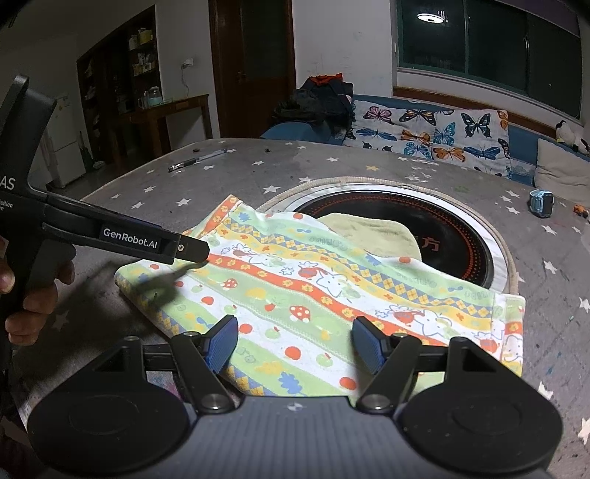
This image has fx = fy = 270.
<question>Is point (433, 309) less than 0.3 m away from where the picture was taken?</question>
<answer>Yes.</answer>
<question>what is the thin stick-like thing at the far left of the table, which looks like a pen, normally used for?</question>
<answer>writing</answer>
<question>Could you tell me how far apart the patterned towel at (313, 291) and point (103, 87) really are? Answer in m. Number only.</question>
<answer>4.4</answer>
<question>Which of the patterned towel at (313, 291) or point (103, 87) is the shorter distance from the camera?</question>
<answer>patterned towel at (313, 291)</answer>
<question>Point (170, 94) or point (182, 435), farther from camera?</question>
<answer>point (170, 94)</answer>
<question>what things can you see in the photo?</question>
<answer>a patterned cloth, a star-print tablecloth, a pen, pillows, a sofa, a door, shelves and a gripper</answer>
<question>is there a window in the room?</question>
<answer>yes, there is</answer>
